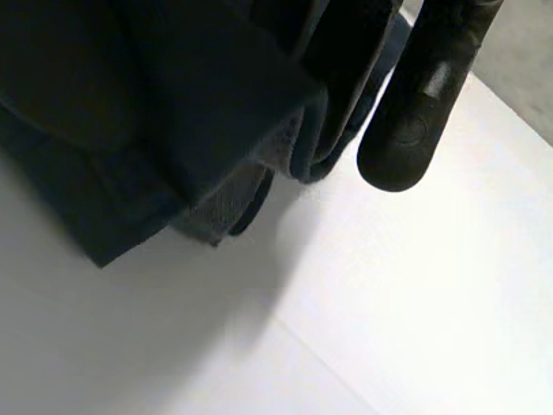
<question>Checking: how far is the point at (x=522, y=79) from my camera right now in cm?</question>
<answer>Around 62.3 centimetres</answer>
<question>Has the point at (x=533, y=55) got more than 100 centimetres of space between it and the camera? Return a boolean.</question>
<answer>False</answer>
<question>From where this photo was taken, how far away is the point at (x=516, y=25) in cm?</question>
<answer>Around 59.9 centimetres</answer>
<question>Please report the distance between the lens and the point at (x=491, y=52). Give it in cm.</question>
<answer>Around 61.9 centimetres</answer>
